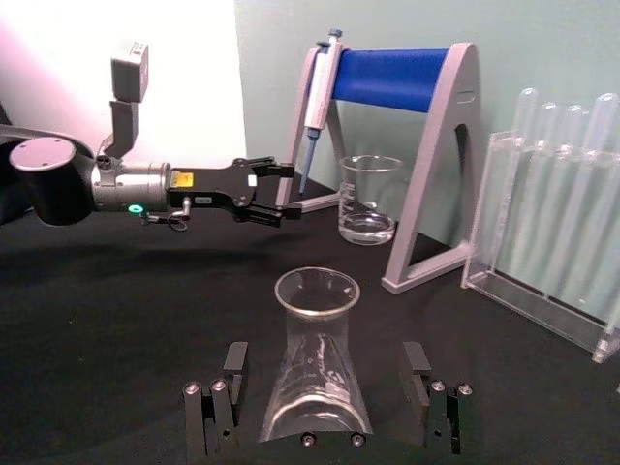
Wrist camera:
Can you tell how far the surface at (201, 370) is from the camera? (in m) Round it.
0.35 meters
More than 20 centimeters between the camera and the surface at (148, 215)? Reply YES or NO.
YES
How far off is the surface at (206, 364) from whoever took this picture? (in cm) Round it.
35 centimeters
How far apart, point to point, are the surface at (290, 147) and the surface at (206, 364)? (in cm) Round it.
39 centimeters
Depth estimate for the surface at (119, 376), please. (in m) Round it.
0.34 meters
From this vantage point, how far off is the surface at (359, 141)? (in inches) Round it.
27 inches
